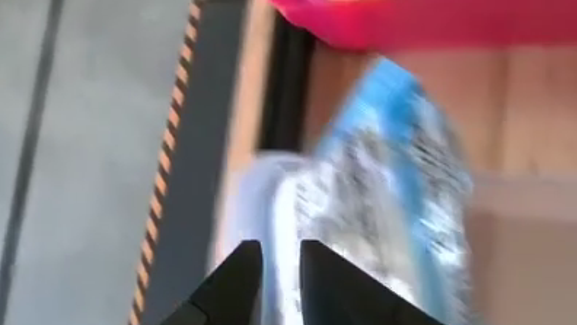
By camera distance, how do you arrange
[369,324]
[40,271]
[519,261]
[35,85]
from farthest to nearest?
1. [35,85]
2. [40,271]
3. [519,261]
4. [369,324]

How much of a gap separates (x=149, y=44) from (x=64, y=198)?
0.558 m

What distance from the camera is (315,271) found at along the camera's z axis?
0.090 metres

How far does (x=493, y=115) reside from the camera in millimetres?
221

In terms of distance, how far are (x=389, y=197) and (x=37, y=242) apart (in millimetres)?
1592

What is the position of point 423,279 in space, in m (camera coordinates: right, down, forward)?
(0.038, 0.034, 0.139)

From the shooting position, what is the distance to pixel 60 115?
1.514 m

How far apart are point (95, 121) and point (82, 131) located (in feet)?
0.202

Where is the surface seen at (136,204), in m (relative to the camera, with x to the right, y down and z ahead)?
(-0.445, 0.123, 1.335)

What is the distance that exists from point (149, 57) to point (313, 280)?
1.424 metres

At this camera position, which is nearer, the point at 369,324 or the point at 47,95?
the point at 369,324

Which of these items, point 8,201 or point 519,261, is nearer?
point 519,261

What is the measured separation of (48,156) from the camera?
4.933 feet

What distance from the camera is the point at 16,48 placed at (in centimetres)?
165.8

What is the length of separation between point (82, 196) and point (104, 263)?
230 millimetres

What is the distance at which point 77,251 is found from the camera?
54.72 inches

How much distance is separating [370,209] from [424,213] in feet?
0.054

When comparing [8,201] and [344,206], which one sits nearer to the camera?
[344,206]

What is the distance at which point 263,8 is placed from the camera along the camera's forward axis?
264 mm

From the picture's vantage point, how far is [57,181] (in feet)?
4.827

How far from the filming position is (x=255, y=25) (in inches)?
10.43

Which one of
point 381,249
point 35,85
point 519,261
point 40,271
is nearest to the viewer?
point 381,249

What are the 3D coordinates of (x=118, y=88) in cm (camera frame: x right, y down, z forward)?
(-53.0, -23.1, 143.3)
